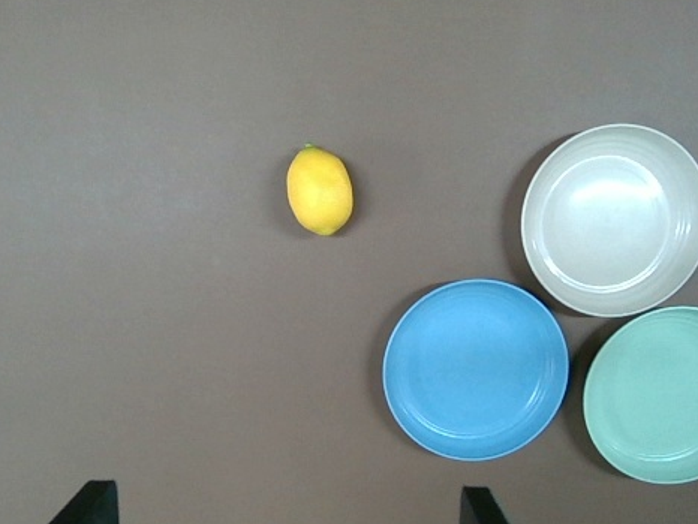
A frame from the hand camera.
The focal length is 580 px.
Compute the norm of the vector from the spot at (304, 277) to the spot at (307, 339). (Unit: mm) Answer: The estimated distance from the spot at (307, 339) to the spot at (304, 277) is 68 mm.
The spot at (107, 500) is how far from the camera in mm? Answer: Along the camera's viewing axis, the spot at (107, 500) is 137 mm out.
the depth at the spot at (307, 339) in mm? Answer: The camera is separated from the spot at (307, 339) by 633 mm.
